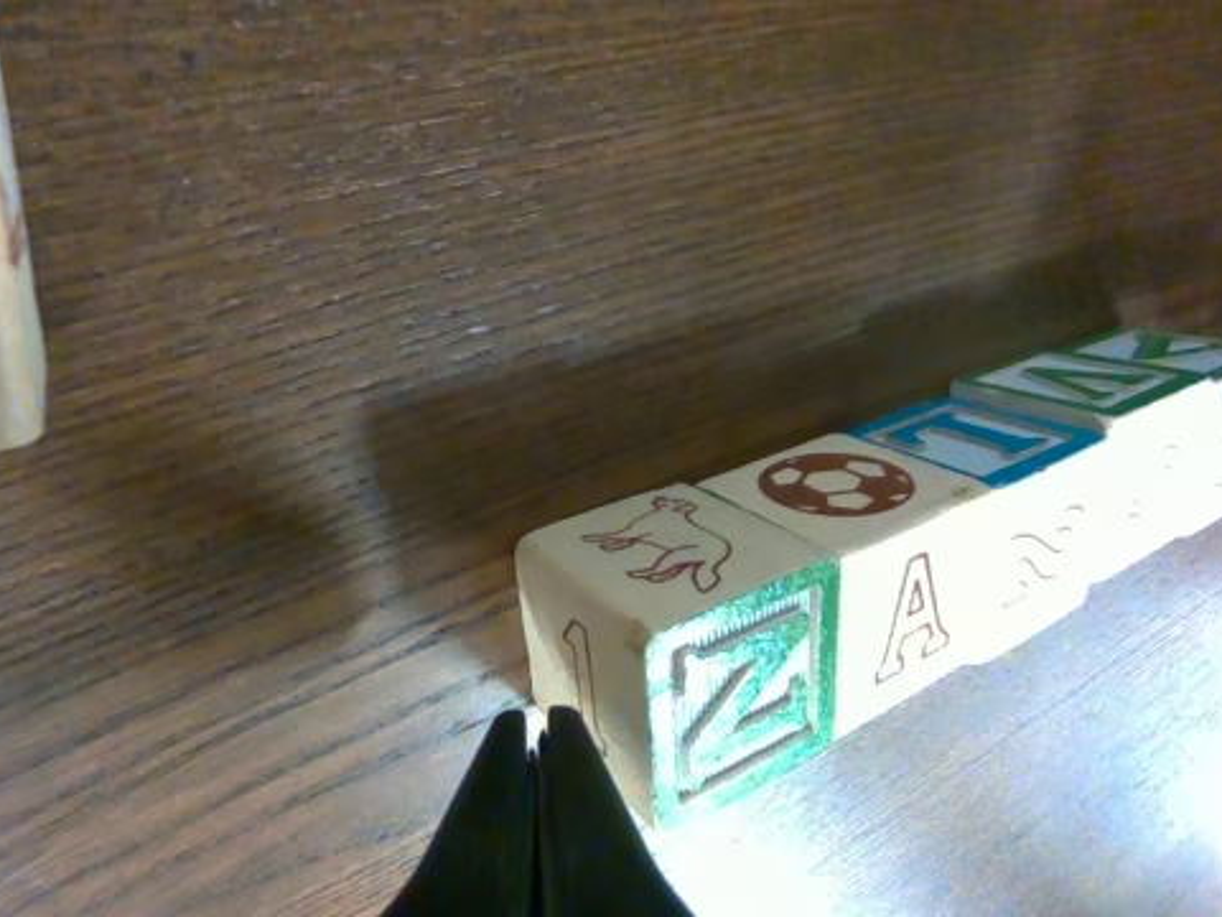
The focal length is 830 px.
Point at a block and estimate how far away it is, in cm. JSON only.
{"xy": [675, 594], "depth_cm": 9.7}
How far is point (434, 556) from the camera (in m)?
0.11
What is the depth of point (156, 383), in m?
0.09
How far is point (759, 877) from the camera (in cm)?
16.5
